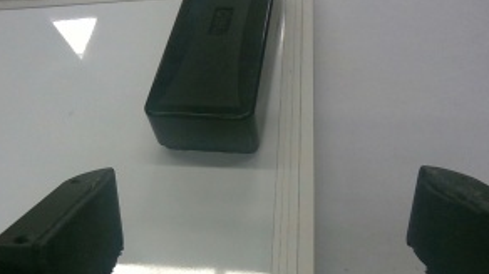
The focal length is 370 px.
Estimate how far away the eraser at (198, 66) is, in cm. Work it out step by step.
Physical size ≈ 5.0 cm
Edge pixels: (159, 63), (260, 73)
Size in the image = √((260 − 159)² + (73 − 63)²) = 101 px
Depth = focal length × physical size ÷ size in the image = 370 × 5.0 ÷ 101 = 18.3 cm
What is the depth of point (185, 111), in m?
0.159
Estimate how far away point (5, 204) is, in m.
0.185
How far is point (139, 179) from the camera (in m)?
0.182
